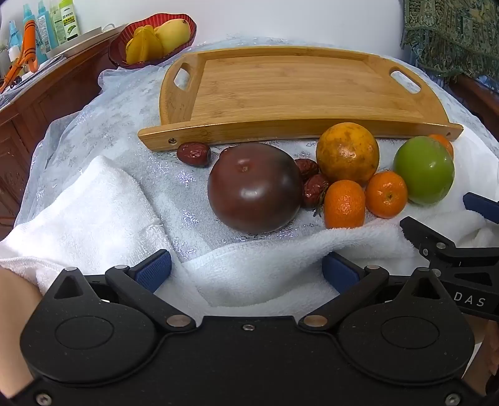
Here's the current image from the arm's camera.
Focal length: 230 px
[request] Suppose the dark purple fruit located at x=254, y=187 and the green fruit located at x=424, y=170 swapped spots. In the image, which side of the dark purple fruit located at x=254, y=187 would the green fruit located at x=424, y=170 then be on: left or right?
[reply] left
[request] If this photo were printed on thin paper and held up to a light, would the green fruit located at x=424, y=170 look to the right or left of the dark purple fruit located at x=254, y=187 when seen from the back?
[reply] left
